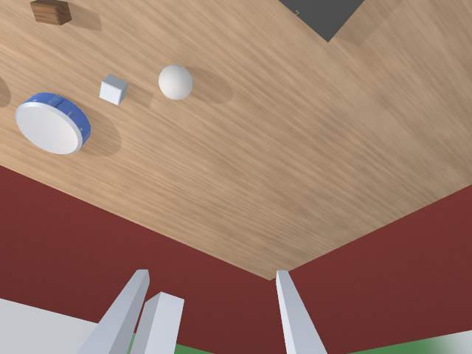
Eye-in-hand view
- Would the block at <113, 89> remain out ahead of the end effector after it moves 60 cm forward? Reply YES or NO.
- NO.
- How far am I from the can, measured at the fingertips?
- 33.7 cm.
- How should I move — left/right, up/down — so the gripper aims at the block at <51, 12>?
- Left by 17.3 cm and up by 13.6 cm.
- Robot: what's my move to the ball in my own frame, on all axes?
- Left by 5.5 cm, up by 6.9 cm and forward by 21.5 cm.
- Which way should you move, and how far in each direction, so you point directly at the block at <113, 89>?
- Left by 13.7 cm and up by 5.8 cm.
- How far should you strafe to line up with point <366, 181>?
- Right by 22.7 cm.
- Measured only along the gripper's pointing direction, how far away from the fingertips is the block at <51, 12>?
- 21.4 cm.
